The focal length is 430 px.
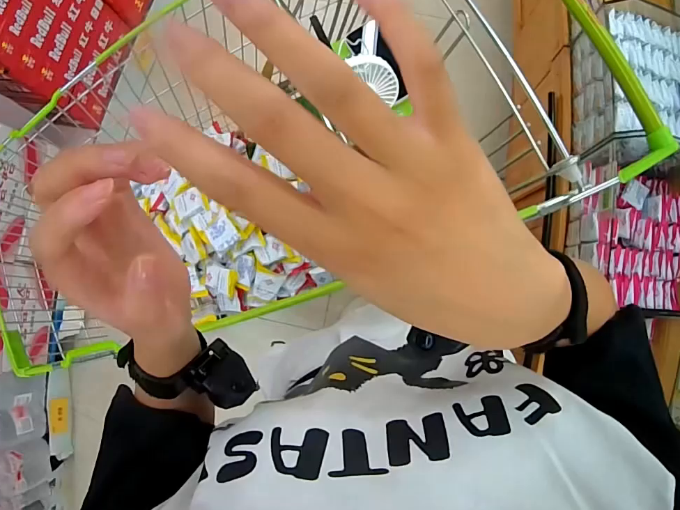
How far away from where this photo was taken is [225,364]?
0.278 metres

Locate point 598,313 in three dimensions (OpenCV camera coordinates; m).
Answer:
(0.183, 0.050, 0.266)

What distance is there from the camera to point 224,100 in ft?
0.370

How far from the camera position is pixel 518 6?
1.232 metres

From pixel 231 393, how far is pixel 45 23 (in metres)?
1.179

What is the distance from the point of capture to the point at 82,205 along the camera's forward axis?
12.1cm

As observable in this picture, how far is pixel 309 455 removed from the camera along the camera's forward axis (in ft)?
0.744

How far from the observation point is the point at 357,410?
26.1cm

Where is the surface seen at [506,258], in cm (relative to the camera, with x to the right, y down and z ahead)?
(5.8, 0.3, 14.2)

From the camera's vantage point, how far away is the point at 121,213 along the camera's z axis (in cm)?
19.1

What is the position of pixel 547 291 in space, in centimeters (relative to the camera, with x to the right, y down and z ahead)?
(8.2, 1.7, 15.6)

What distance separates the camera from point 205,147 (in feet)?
0.399

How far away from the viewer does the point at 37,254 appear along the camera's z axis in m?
0.127
